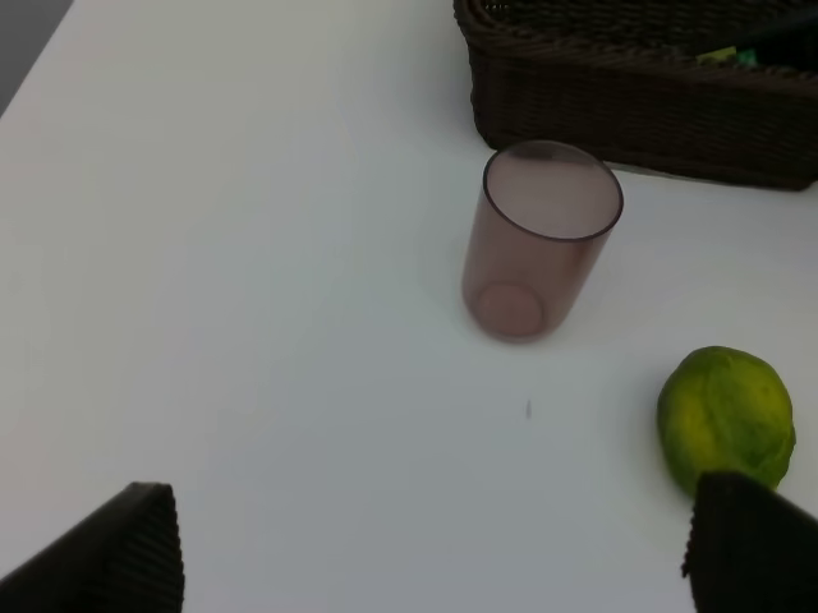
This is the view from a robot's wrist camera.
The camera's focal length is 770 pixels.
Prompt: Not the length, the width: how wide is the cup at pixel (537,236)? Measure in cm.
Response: 6.3 cm

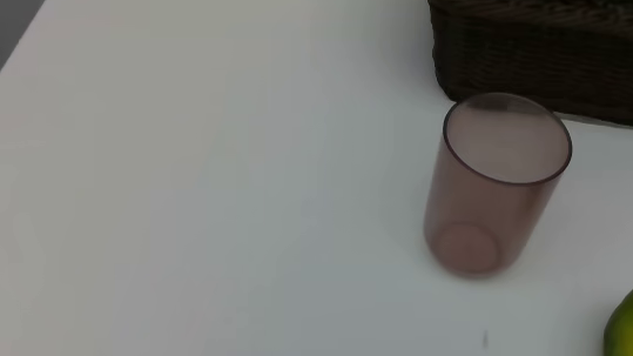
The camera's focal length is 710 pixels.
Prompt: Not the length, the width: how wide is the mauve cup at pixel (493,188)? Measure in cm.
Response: 6.4 cm

